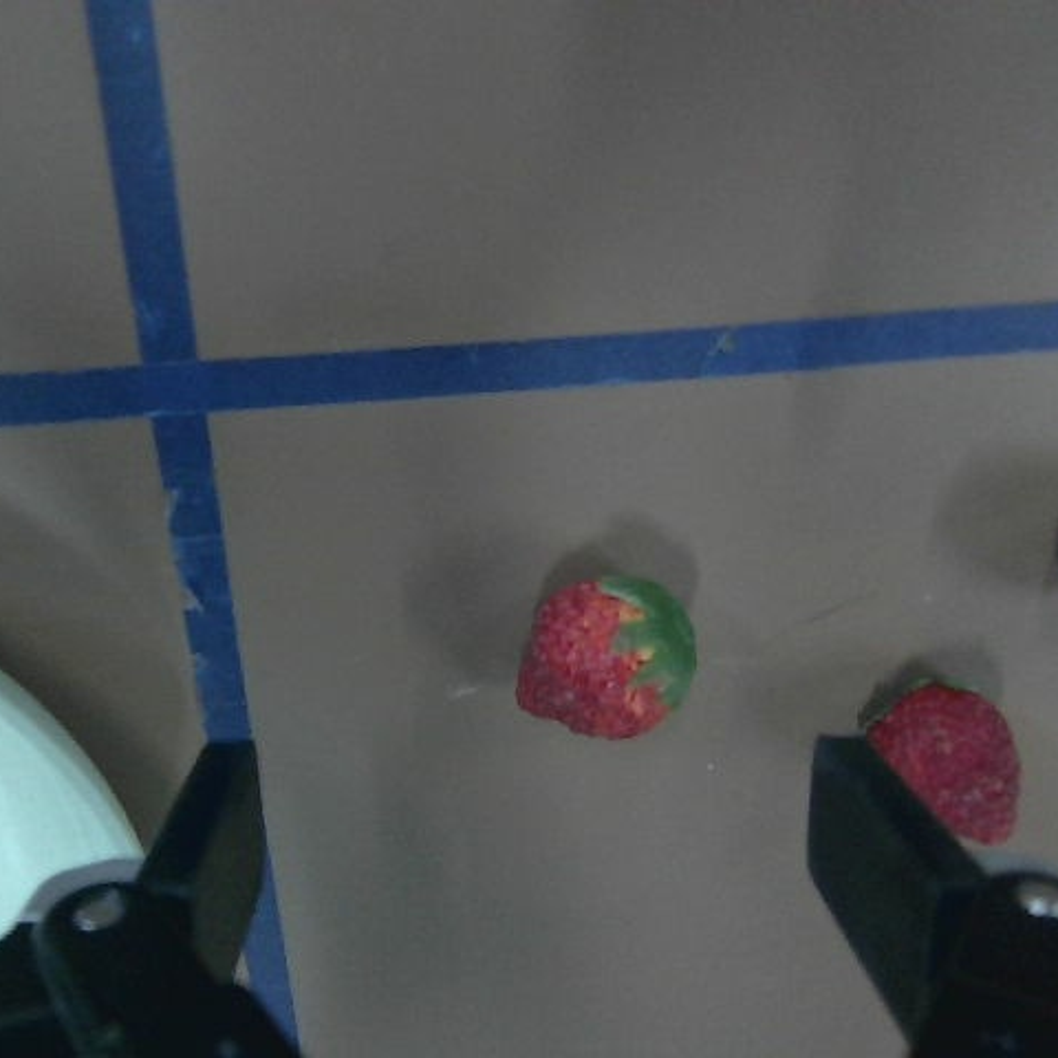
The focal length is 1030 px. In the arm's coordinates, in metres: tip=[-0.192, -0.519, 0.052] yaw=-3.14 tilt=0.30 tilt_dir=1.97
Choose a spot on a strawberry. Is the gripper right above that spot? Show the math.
Strawberry: pixel (611, 651)
Going straight down, the gripper lands at: (488, 593)
Offset right in the picture ≈ 0.020 m
Offset up in the picture ≈ 0.000 m
Picture right, in the arm's axes = (cos(yaw), sin(yaw)) = (cos(-3.14), sin(-3.14)) = (-1.000, -0.002)
Picture up, in the arm's axes = (-sin(yaw), cos(yaw)) = (0.002, -1.000)
Move = offset right × picture right + offset up × picture up = 0.020 × (-1.000, -0.002) + 0.000 × (0.002, -1.000) = (-0.020, 0.000) m
New position = tip + move = (-0.192, -0.519) + (-0.020, 0.000) = (-0.212, -0.519) m
Distance to move = √((-0.020)² + 0.000²) = 0.02000 m
Lined up (within 0.02 m)? 0.02000 ≥ 0.02, so no
